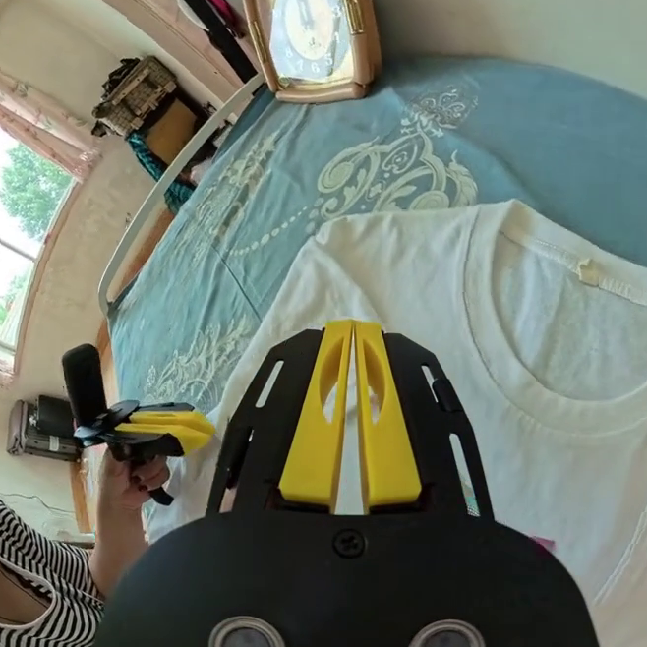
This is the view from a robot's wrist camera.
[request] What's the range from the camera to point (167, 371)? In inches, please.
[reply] 25.3 in.
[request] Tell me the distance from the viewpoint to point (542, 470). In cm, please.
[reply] 19.8 cm.
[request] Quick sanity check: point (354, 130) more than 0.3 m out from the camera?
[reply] Yes.
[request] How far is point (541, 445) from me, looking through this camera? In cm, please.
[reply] 20.7 cm.
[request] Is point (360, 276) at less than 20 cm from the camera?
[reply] No.
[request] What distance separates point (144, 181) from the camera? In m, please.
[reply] 2.792 m.
